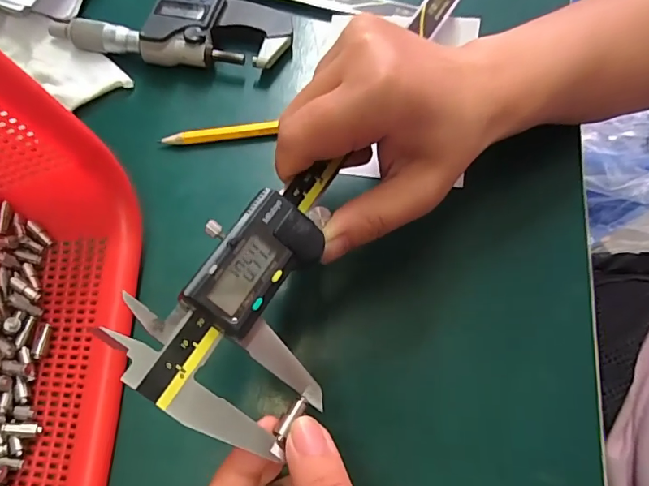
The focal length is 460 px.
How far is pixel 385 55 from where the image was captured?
0.189m

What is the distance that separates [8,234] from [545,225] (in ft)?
0.970

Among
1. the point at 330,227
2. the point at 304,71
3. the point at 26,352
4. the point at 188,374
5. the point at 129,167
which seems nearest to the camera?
the point at 188,374

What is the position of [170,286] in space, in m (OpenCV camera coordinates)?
(-0.087, 0.024, 0.251)

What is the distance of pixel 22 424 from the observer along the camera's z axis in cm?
20.8

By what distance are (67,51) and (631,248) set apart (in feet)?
2.115

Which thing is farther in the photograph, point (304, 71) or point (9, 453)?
point (304, 71)

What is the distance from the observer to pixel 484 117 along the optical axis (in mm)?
223

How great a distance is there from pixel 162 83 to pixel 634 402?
1.211 ft

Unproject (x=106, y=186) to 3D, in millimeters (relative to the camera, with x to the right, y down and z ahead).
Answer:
(-116, -30, 234)

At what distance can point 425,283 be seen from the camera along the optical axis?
0.279 m

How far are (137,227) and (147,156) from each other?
0.060 metres

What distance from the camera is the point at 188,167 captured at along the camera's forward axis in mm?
282

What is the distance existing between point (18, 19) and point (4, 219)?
172 millimetres

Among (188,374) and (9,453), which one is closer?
(188,374)

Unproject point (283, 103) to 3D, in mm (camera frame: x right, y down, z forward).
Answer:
(-28, -89, 305)

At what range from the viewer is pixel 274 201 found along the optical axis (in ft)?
0.616

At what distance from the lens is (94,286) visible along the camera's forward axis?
9.32 inches

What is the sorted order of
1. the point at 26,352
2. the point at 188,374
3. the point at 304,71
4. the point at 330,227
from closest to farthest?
the point at 188,374
the point at 330,227
the point at 26,352
the point at 304,71

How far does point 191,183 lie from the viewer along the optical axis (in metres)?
0.279

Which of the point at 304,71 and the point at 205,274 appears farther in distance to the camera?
the point at 304,71

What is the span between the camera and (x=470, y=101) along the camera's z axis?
8.51 inches

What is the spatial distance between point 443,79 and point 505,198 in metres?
0.101
